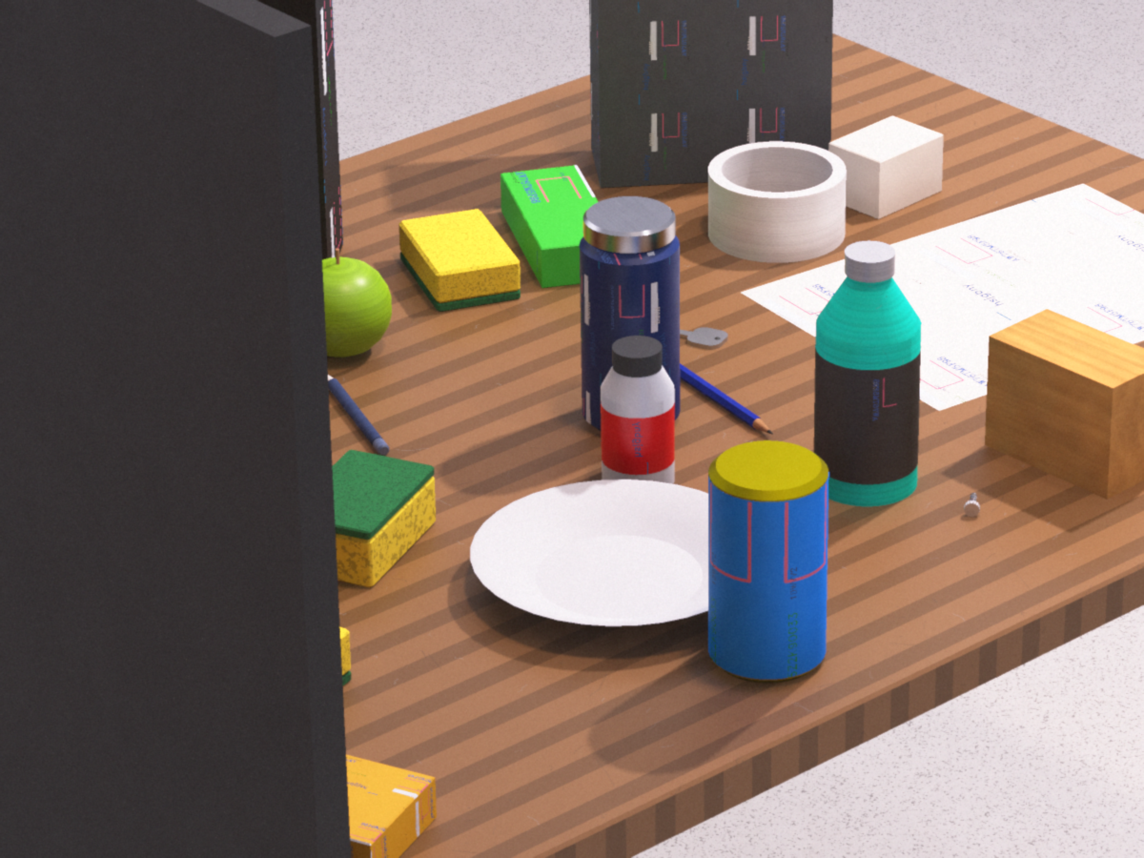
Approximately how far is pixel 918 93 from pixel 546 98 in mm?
273

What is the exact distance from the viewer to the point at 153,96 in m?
1.893

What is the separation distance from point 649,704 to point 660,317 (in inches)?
12.82

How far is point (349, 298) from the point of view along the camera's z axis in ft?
8.533

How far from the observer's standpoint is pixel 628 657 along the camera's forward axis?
7.544 feet

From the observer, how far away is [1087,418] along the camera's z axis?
244.4 cm

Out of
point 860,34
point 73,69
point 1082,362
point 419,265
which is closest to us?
point 73,69

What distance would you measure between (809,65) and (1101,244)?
0.241 meters

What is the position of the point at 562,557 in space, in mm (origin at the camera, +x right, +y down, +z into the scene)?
(-5, 75, 2393)

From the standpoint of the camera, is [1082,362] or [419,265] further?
[419,265]

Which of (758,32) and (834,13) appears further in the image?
(834,13)

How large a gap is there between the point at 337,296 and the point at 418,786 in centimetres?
54.3

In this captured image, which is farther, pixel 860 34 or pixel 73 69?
pixel 860 34

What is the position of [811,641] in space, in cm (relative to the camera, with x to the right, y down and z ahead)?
(13.3, 11.8, 226.6)

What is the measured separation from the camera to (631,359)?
7.976 ft

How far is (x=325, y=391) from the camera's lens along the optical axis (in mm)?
1893

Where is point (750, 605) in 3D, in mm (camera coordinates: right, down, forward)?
(98, 97, 2246)

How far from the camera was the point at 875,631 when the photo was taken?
2.320 m

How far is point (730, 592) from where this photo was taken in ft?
7.380

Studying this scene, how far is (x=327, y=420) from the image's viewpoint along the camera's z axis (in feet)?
6.234

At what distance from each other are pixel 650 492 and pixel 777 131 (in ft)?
1.642

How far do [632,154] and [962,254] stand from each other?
25.2 centimetres

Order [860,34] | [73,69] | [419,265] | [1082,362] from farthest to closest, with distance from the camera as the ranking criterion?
[860,34] → [419,265] → [1082,362] → [73,69]
